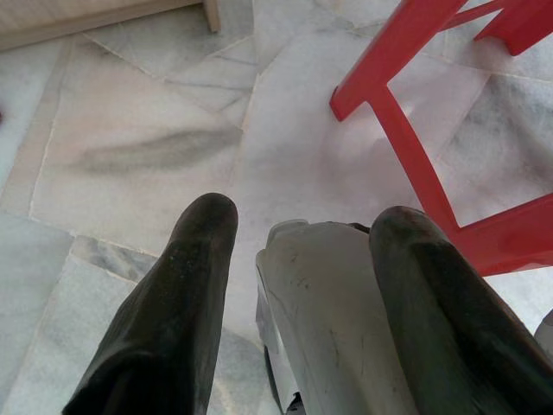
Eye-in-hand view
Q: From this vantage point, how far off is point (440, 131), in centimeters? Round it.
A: Roughly 58cm.
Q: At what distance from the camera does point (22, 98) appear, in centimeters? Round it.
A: Roughly 55cm.
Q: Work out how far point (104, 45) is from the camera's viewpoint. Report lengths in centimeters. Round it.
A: Roughly 57cm.
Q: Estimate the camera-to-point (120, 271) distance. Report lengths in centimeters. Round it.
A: Roughly 52cm.
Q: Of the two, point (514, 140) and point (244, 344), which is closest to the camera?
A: Point (244, 344).
